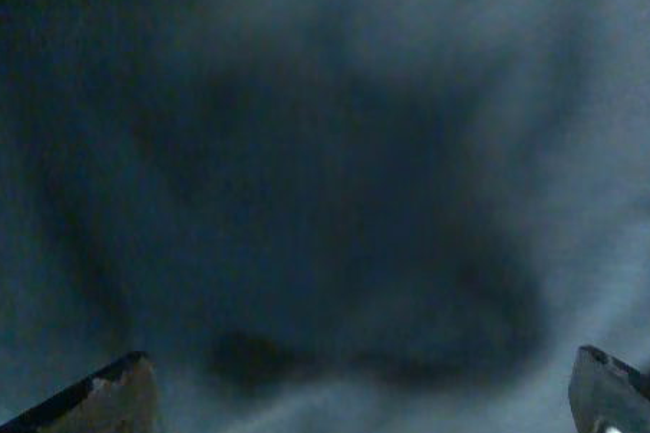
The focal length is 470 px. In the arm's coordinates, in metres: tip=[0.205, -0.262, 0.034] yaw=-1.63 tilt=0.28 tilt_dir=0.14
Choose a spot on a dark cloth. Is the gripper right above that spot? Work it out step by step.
Dark cloth: at (364, 176)
Spot straight below the gripper: (366, 330)
Gap right in the picture ≈ 0.000 m
Gap up in the picture ≈ 0.041 m
Picture right, in the arm's axes = (cos(yaw), sin(yaw)) = (cos(-1.63), sin(-1.63)) = (-0.059, -0.998)
Picture up, in the arm's axes = (-sin(yaw), cos(yaw)) = (0.998, -0.059)
Move = gap right · picture right + gap up · picture up = 0.000 · (-0.059, -0.998) + 0.041 · (0.998, -0.059) = (0.041, -0.002) m
Goal = tip + move = (0.205, -0.262) + (0.041, -0.002) = (0.246, -0.264) m
Distance to move = √(0.041² + (-0.002)²) = 0.041 m
Lined up (within 0.02 m)? 0.041 ≥ 0.02, so no
